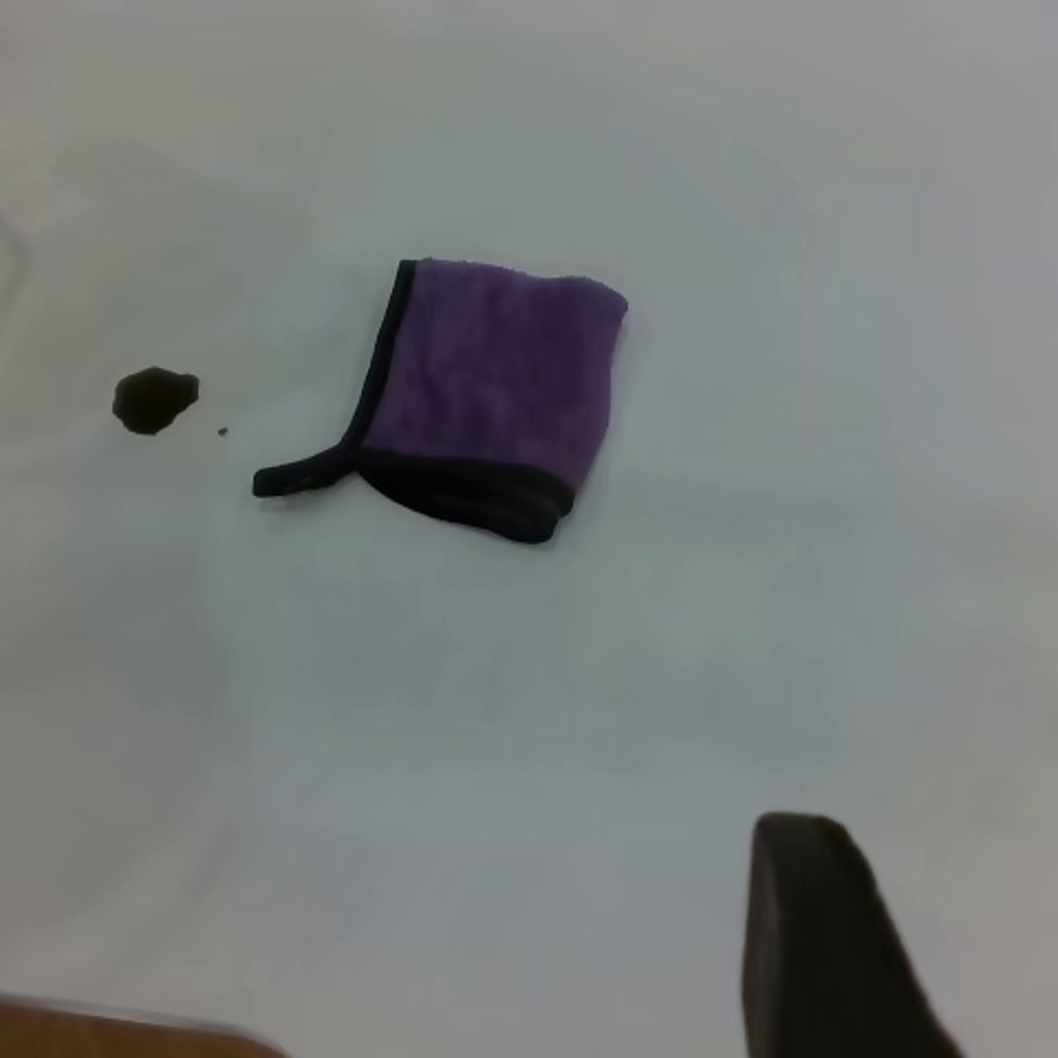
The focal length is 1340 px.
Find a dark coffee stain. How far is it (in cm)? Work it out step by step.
Position in the image: (150, 397)
Edge pixels: (114, 393), (185, 409)
Span in pixels = sqrt((185 - 114)^2 + (409 - 393)^2) = 73 px
Actual span: about 3.5 cm
Depth = focal length * actual span / span in pixels = 1340 * 3.5 / 73 = 64.2 cm
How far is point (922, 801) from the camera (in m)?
0.492
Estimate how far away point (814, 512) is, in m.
0.558
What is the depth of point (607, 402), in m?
0.584
